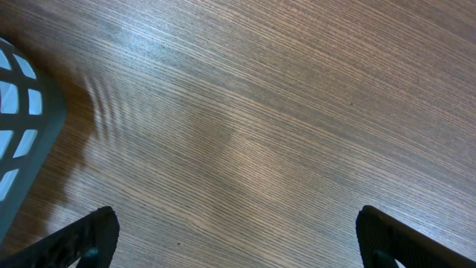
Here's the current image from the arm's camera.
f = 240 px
Say whether the arm needs to shift left or right to align with the grey basket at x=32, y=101.
Answer: Left.
Vertical offset of the grey basket w.r.t. gripper axis, end-effector frame. Round it.
Answer: Up by 2 centimetres.
